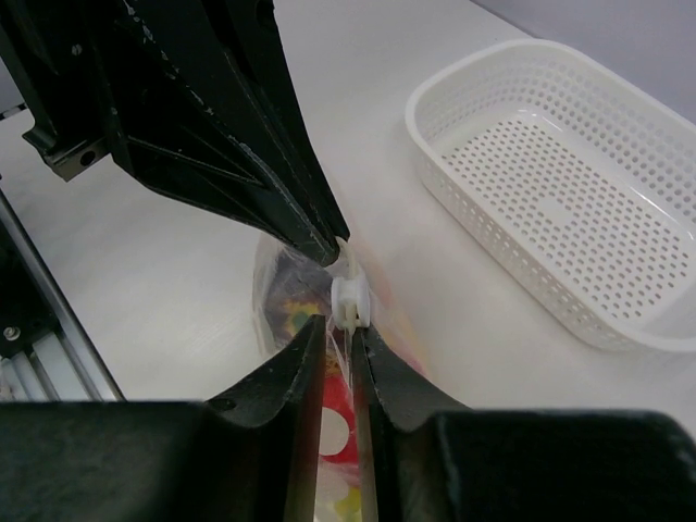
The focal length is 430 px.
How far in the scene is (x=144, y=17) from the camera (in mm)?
98

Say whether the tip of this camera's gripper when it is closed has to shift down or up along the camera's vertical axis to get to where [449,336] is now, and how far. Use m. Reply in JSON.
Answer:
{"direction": "down", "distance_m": 0.048}

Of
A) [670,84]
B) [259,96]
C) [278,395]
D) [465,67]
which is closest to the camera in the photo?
[278,395]

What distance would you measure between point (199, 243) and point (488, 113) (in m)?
0.383

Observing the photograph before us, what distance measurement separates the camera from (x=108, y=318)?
42.0 centimetres

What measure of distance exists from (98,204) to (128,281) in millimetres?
114

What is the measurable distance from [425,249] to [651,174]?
264 millimetres

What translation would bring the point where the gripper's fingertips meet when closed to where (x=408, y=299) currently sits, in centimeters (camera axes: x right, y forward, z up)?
(6.4, 27.5, -1.5)

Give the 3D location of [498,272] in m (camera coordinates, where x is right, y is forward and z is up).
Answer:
(0.155, 0.437, -0.008)

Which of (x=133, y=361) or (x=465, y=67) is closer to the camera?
(x=133, y=361)

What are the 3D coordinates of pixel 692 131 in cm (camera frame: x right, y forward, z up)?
(33.9, 41.5, 13.2)

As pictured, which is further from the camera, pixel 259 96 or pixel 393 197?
pixel 393 197

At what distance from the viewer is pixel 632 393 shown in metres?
0.378

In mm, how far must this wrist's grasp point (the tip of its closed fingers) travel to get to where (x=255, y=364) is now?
271

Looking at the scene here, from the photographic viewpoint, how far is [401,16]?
2.123ft

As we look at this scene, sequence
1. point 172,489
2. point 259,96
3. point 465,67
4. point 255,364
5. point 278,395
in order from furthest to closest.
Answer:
point 465,67
point 255,364
point 259,96
point 278,395
point 172,489

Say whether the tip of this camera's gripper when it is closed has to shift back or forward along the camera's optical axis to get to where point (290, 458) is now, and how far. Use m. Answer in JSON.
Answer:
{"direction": "back", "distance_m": 0.089}

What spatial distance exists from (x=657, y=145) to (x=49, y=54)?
0.531 meters

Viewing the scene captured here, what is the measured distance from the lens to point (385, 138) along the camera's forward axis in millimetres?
528

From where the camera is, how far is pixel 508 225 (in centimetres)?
36.6

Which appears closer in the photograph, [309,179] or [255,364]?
[309,179]

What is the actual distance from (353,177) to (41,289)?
0.353 meters

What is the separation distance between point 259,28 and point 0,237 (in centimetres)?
47.2

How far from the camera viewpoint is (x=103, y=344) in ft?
1.337

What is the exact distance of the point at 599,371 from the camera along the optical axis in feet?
1.272

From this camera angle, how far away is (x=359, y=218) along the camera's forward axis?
47.2 cm

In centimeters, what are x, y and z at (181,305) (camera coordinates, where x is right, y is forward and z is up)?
(-16.7, 42.5, -4.0)
